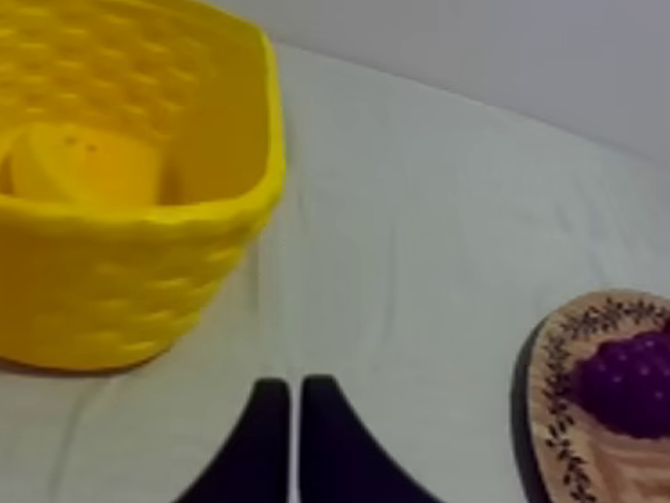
What is the depth value of the spot at [449, 464]? 0.365 metres
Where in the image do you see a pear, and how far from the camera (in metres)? pear not visible
